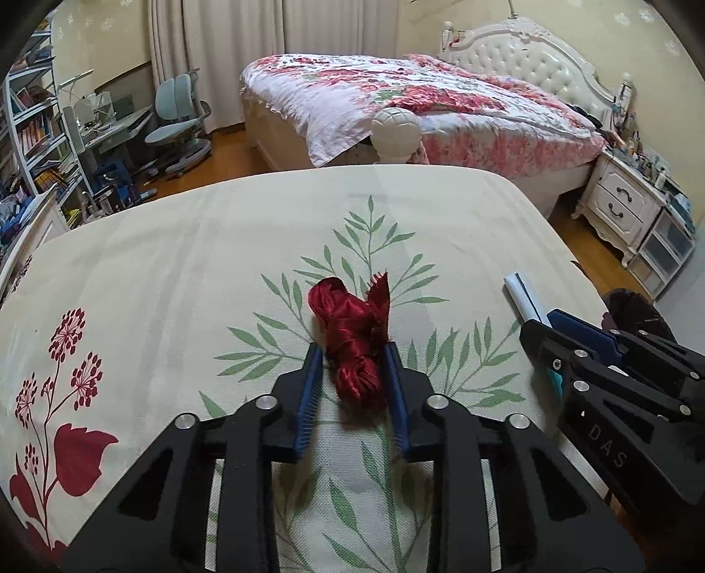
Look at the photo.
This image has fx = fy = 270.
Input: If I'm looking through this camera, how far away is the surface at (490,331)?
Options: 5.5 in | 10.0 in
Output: 5.5 in
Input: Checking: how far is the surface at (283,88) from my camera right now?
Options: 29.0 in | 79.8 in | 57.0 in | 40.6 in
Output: 29.0 in
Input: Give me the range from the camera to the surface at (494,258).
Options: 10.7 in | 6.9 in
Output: 6.9 in
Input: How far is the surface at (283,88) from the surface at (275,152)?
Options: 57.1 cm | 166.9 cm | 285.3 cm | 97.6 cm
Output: 57.1 cm
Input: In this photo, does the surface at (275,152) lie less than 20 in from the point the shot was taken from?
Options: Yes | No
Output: No
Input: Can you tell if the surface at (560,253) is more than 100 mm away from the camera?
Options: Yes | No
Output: Yes
